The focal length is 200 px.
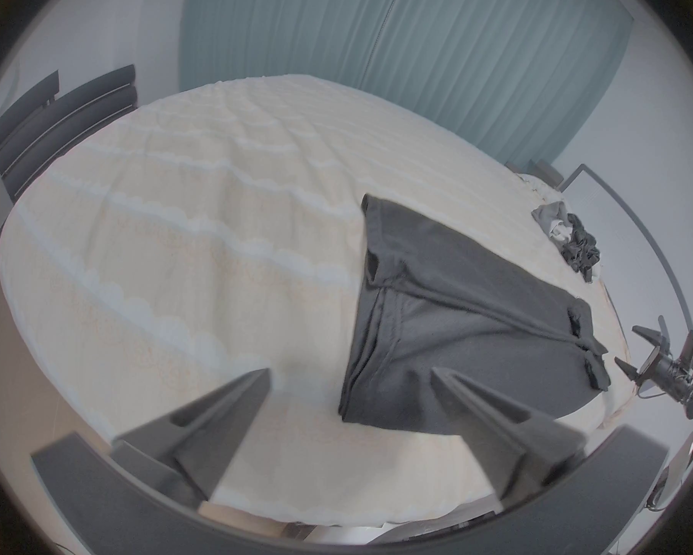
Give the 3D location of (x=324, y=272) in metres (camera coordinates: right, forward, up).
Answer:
(-0.016, 0.144, 0.004)

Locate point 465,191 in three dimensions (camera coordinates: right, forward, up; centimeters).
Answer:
(24.2, 34.6, 17.4)

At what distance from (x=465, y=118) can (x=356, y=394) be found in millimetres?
1771

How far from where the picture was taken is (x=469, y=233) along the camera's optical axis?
0.822ft

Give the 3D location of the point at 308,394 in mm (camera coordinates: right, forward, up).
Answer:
(-20, 96, -62)

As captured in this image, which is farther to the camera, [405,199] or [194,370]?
[405,199]

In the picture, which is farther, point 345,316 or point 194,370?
point 345,316

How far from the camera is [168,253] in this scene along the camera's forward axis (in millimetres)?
108

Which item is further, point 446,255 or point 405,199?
point 405,199

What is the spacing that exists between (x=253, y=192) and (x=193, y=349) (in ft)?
0.444

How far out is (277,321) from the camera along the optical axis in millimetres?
114

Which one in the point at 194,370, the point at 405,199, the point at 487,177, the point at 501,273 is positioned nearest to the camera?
the point at 194,370

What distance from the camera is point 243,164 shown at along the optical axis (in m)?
0.177

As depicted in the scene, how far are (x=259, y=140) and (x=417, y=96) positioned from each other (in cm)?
147.8

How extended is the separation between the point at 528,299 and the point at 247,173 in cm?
35.3

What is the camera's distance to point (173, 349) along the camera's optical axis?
8.3 cm

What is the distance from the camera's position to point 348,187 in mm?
207

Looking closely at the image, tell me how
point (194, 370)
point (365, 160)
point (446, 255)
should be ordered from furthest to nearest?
1. point (365, 160)
2. point (446, 255)
3. point (194, 370)

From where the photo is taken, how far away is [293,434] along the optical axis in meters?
0.083

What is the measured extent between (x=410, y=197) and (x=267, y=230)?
192 mm

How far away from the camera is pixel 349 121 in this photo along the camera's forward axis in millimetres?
370

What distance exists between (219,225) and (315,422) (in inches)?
5.70

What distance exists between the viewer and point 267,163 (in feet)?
0.619
